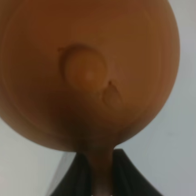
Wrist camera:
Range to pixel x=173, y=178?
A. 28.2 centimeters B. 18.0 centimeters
A
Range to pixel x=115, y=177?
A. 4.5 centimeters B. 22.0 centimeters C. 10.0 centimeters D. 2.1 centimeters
C
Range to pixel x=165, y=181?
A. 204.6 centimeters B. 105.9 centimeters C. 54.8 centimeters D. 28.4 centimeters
D
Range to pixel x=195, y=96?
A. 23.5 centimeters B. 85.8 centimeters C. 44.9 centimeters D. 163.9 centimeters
A
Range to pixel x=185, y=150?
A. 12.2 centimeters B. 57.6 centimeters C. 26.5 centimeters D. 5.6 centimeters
C
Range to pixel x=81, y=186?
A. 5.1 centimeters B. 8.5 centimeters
B
